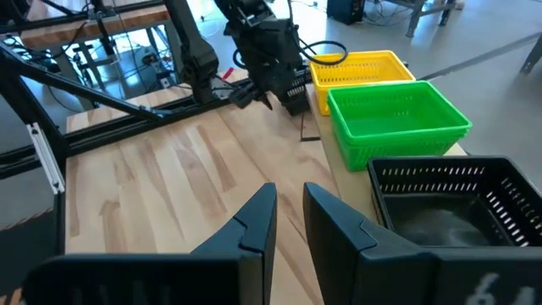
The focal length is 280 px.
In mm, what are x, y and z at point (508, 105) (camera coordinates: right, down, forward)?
(1959, -387, 2244)

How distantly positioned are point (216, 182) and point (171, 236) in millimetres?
136

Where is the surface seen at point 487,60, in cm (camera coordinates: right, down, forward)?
(221.5, -93.6, 278.4)

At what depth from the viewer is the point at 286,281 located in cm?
41.8

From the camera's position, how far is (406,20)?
360.6 cm

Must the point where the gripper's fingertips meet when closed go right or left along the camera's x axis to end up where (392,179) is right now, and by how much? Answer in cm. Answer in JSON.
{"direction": "right", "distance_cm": 12.8}

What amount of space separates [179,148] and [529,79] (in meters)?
3.247

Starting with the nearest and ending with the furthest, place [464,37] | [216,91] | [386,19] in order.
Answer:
[216,91]
[464,37]
[386,19]

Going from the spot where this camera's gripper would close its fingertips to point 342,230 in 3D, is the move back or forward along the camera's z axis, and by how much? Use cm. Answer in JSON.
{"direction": "back", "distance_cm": 3.9}

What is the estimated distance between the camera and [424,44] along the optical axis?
10.053 ft

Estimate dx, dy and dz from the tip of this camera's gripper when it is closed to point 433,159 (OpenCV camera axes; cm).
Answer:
(16.3, -1.1, 18.2)

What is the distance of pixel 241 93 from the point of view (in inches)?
22.54

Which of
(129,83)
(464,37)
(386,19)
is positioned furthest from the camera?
(386,19)

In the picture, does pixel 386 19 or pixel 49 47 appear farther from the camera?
pixel 386 19

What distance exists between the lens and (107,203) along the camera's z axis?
1.788 feet

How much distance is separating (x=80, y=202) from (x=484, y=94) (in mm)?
2951

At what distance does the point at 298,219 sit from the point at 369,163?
23.5cm

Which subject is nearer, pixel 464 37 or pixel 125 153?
pixel 125 153

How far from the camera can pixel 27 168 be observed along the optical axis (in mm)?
619

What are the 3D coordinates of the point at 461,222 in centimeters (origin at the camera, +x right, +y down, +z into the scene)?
(20.9, 7.5, 29.8)

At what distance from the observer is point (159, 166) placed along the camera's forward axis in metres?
0.613

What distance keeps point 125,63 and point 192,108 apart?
208.2 cm

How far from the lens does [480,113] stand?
2.193m

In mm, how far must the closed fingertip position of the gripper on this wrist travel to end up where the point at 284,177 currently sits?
463

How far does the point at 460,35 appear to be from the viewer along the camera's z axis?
3.197m

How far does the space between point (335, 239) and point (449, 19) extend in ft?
14.855

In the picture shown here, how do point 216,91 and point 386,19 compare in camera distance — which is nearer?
point 216,91
